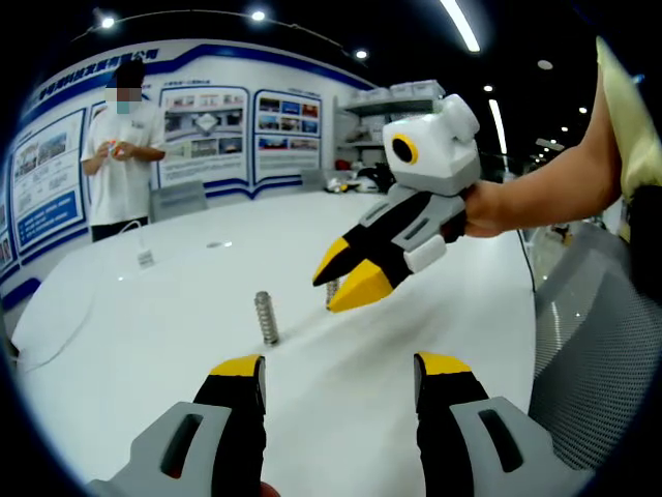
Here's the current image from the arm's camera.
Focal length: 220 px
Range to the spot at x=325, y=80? 90.3 in
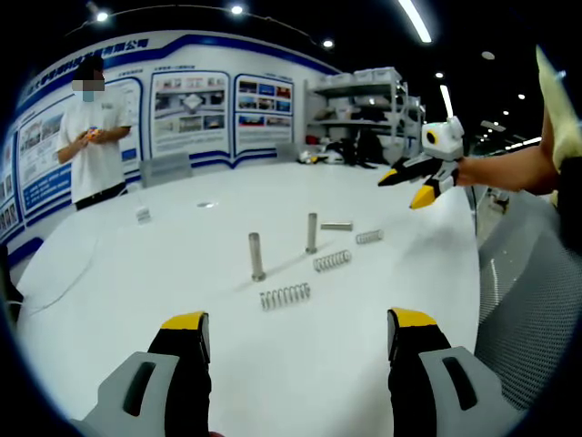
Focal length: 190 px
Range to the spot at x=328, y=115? 98.9 in
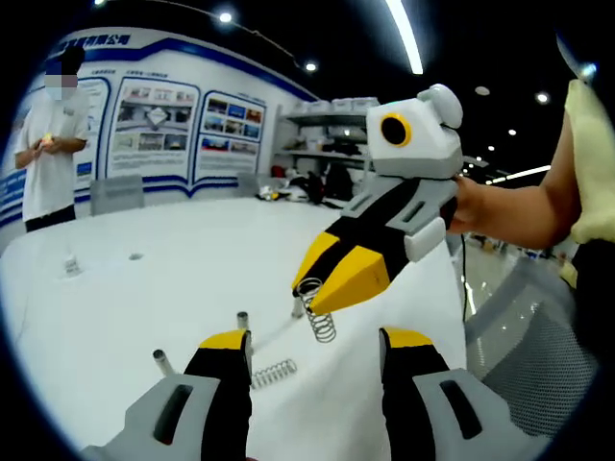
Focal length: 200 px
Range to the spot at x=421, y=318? 11.3 in
